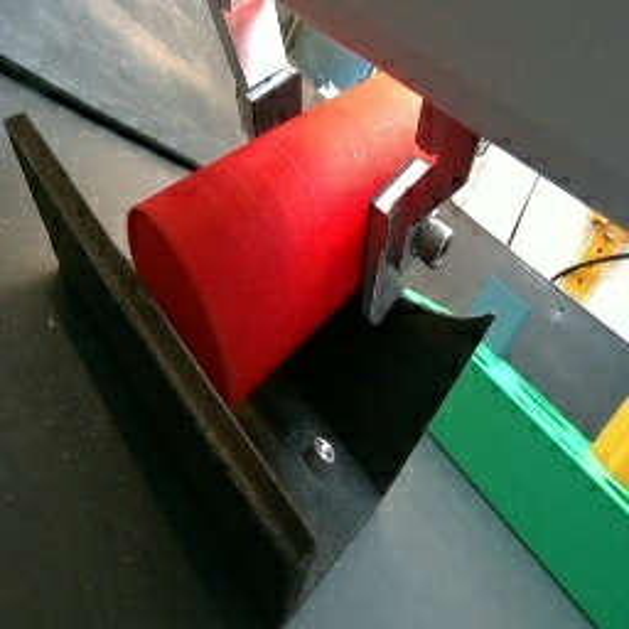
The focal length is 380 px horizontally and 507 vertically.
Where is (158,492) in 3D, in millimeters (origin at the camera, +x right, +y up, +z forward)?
(-39, -35, 99)

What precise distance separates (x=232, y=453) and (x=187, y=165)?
0.345 metres

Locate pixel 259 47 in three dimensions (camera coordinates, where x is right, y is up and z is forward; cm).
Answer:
(-1.6, 6.8, 12.9)

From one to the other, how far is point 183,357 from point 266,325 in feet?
0.095

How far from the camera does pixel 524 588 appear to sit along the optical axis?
7.50 inches

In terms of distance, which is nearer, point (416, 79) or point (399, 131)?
point (416, 79)

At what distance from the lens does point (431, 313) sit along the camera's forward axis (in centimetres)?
14.6

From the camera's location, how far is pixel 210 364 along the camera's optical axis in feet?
0.322

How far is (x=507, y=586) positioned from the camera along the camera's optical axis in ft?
0.595

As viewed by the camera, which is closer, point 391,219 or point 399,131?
point 391,219

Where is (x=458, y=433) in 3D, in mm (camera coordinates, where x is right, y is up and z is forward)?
(101, -60, 257)

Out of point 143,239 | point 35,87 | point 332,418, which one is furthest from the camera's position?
point 35,87

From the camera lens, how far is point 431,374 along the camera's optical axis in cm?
14.6

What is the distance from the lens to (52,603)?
69mm

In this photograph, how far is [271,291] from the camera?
99mm

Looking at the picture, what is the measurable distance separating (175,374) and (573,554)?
0.822 feet

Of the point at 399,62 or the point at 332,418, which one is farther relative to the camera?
the point at 332,418

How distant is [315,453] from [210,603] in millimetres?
55

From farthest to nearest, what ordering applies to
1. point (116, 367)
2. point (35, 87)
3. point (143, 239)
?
point (35, 87)
point (116, 367)
point (143, 239)

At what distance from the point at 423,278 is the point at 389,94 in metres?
0.458

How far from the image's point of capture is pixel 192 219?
0.311 feet

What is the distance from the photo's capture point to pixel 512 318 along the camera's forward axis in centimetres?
39.9

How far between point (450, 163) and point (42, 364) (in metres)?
0.115
